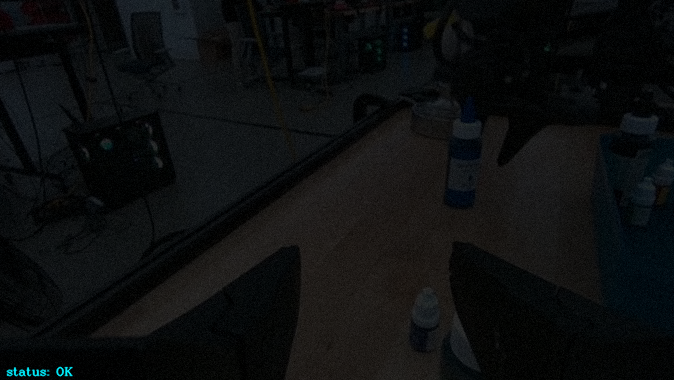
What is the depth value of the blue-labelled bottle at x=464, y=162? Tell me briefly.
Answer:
39 centimetres or so.
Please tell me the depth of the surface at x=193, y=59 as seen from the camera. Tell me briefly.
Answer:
I'd say 447 centimetres.
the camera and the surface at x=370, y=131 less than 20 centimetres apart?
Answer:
No.
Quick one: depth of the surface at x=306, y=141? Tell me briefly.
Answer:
The depth is 235 centimetres.
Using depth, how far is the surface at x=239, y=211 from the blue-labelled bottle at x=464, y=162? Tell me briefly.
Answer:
roughly 24 centimetres
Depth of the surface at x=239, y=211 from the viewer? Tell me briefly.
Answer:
That's 40 centimetres.
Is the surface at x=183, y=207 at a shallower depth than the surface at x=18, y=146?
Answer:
Yes.
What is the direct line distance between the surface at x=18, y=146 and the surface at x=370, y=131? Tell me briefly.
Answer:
Just about 231 centimetres.
